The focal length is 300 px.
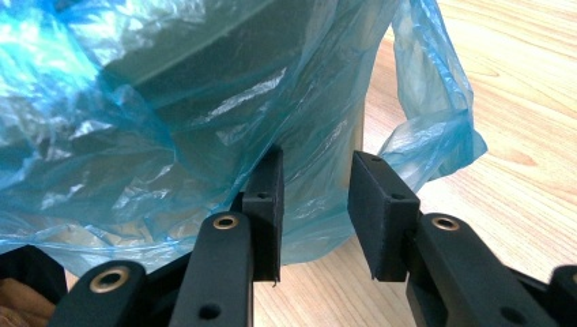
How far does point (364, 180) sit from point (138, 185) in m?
0.066

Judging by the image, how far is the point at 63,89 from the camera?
6.5cm

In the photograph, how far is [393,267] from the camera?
0.077 metres

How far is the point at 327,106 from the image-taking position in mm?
109

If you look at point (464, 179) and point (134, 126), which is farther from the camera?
point (464, 179)

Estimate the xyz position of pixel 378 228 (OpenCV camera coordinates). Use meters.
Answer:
(0.023, 0.017, 0.076)

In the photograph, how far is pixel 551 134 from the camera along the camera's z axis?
8.60 inches

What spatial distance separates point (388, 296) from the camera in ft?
0.624

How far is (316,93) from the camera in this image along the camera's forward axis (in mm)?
98

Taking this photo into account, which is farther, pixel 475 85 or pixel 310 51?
pixel 475 85

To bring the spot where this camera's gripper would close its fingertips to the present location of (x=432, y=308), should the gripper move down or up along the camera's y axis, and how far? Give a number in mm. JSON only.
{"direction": "down", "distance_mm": 24}

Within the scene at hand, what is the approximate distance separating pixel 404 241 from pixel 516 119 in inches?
8.92

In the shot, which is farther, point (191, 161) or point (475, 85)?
point (475, 85)

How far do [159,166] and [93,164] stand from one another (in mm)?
16

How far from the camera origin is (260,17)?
0.072 meters

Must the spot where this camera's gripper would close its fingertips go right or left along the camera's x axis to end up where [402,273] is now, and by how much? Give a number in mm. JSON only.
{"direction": "right", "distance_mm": 21}

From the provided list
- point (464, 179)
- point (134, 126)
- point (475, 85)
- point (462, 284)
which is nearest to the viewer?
point (462, 284)

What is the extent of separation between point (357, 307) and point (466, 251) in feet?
0.501

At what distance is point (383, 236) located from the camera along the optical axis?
0.074 meters

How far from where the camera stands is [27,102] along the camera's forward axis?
0.215 feet

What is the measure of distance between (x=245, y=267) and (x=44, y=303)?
1.099 ft

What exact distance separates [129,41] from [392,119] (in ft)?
0.778

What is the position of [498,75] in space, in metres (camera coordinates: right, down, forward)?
(0.186, -0.077, 0.259)

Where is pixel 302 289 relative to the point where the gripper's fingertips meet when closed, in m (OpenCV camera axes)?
(0.002, 0.082, 0.095)

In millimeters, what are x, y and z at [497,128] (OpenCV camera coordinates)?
(166, -27, 232)

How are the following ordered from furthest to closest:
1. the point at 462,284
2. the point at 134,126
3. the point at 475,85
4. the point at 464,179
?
the point at 475,85 > the point at 464,179 > the point at 134,126 > the point at 462,284

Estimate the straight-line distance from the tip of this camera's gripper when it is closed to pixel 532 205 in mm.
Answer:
177
